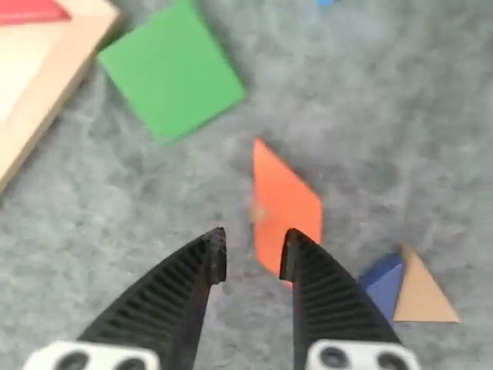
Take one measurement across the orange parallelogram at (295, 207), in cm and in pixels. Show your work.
Physical size ≈ 2.7 cm
Opposite edges: (253, 207), (321, 208)
Apparent size = sqrt((321 - 253)^2 + (208 - 207)^2) = 68 px
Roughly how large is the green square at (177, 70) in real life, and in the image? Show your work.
Physical size ≈ 3.5 cm
Opposite edges: (129, 102), (217, 44)
Apparent size = sqrt((217 - 129)^2 + (102 - 44)^2) = 105 px
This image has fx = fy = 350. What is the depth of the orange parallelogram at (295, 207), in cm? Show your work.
Depth = focal length * physical size / apparent size = 350 * 2.7 / 68 = 13.9 cm
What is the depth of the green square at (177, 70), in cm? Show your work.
Depth = focal length * physical size / apparent size = 350 * 3.5 / 105 = 11.7 cm
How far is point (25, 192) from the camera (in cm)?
13.3
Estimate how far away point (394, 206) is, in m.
0.148
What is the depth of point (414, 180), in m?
0.145
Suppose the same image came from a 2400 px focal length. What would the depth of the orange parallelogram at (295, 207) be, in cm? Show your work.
Depth = focal length * physical size / apparent size = 2400 * 2.7 / 68 = 95.3 cm
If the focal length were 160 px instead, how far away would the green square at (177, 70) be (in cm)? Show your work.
Depth = focal length * physical size / apparent size = 160 * 3.5 / 105 = 5.3 cm
